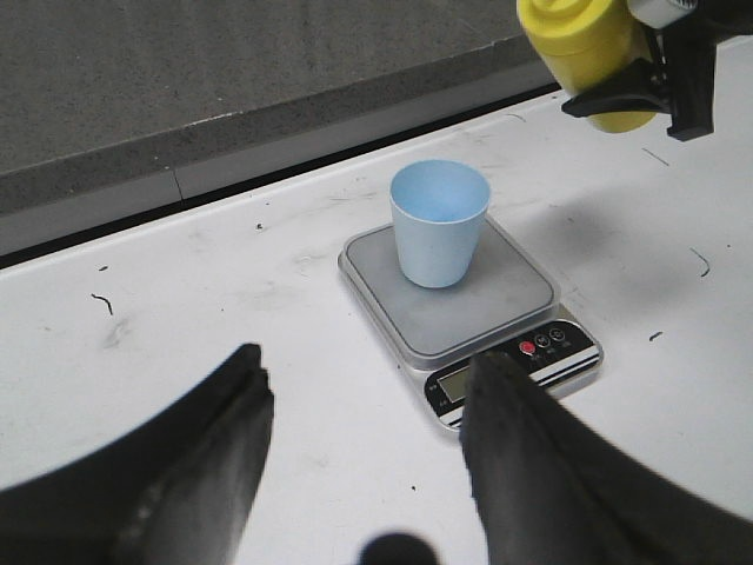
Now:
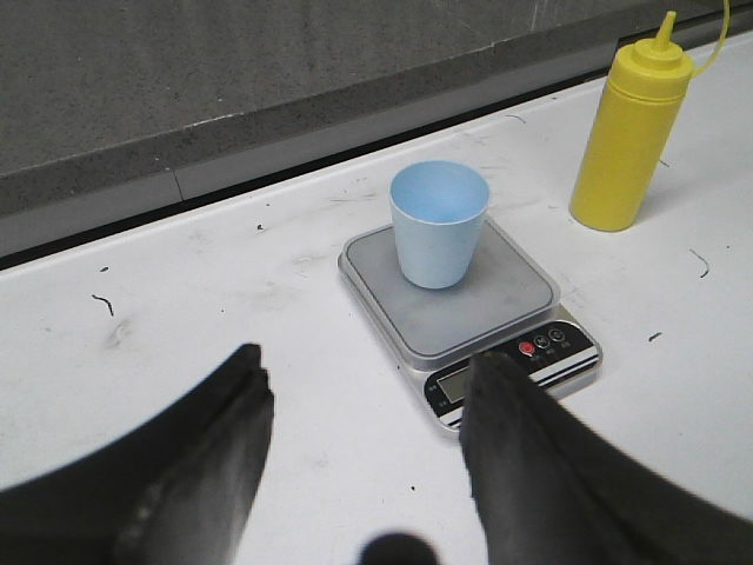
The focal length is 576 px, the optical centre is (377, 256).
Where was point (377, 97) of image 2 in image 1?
[376, 95]
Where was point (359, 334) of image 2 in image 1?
[359, 334]
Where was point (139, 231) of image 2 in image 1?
[138, 230]
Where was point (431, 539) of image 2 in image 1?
[431, 539]
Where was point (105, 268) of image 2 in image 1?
[104, 268]
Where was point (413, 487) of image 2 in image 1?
[414, 487]
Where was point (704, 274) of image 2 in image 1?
[704, 274]
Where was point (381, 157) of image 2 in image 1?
[381, 155]
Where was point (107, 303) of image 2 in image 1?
[107, 302]
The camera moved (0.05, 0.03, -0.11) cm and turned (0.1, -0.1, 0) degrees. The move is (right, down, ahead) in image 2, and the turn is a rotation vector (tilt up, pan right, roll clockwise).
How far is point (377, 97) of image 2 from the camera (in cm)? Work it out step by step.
In image 1: (376, 95)
Lens distortion: small
Corrected for the turn = (376, 95) rotated by (-0.1, 0.1, 0) degrees = (377, 96)
Disparity in y = 96 − 97 = -1 px, too small to triangulate
Depth ≈ 61.0 cm
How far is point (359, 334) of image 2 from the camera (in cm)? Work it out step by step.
In image 1: (359, 334)
Lens distortion: small
Corrected for the turn = (359, 334) rotated by (-0.1, 0.1, 0) degrees = (360, 335)
Disparity in x = 360 − 359 = 1 px, too small to triangulate
Depth ≈ 47.9 cm
